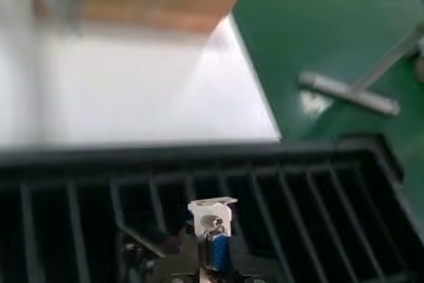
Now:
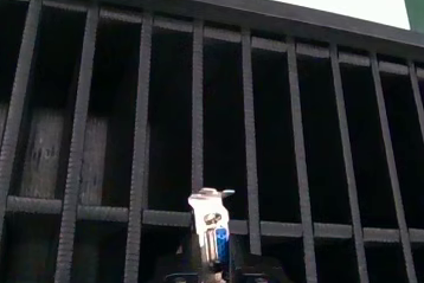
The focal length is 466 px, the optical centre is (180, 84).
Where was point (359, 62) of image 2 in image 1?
[239, 173]
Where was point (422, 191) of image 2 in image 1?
[305, 264]
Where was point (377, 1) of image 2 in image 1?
[244, 102]
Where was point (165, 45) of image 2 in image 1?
[86, 196]
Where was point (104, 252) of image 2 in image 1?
out of view
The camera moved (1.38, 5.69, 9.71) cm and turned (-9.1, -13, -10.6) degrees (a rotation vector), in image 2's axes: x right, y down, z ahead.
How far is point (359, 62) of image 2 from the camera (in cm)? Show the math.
Same point in image 1: (239, 173)
Lens distortion: small
With the camera's turn undone = (239, 173) rotated by (9.1, 13, 10.6) degrees = (337, 120)
Disparity in y = 120 - 62 = 58 px
Pixels from centre = 120 - 84 = 36 px
Depth = (focal length × move down - pixels from centre × move ahead) / disparity = (466 × 5.69 - 36 × 9.71) / 58 = (2651.54 - 349.56) / 58 = 2301.98 / 58 = 39.7 cm
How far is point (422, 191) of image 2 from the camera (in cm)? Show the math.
Same point in image 1: (305, 264)
Lens distortion: small
With the camera's turn undone = (305, 264) rotated by (9.1, 13, 10.6) degrees = (386, 224)
Disparity in x = 386 - 422 = -36 px
Pixels from centre = 386 - 180 = 206 px
Depth = (focal length × move right - pixels from centre × move ahead) / disparity = (466 × 1.38 - 206 × 9.71) / (-36) = (643.08 - 2000.26) / (-36) = -1357.18 / (-36) = 37.7 cm
